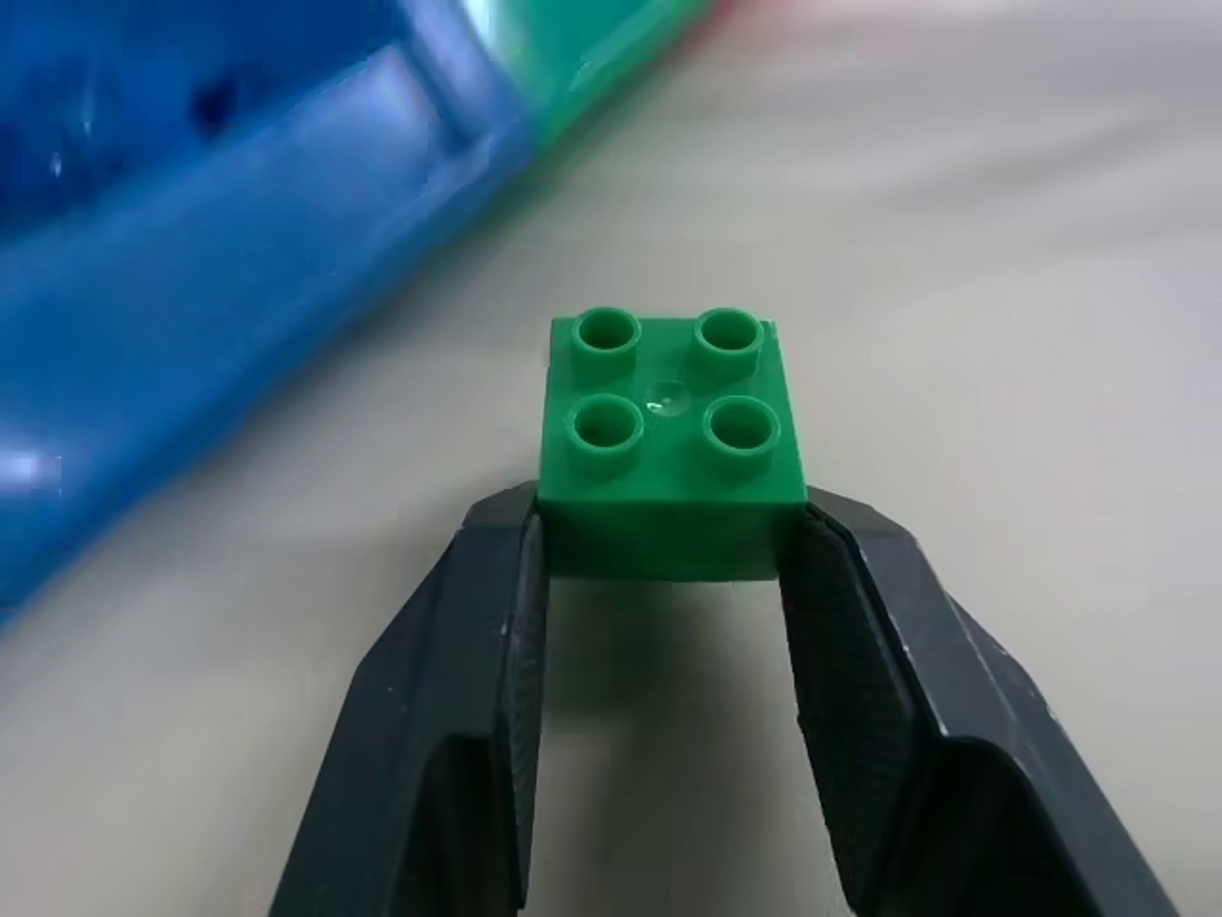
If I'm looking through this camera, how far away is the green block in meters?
0.093
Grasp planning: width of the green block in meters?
0.031
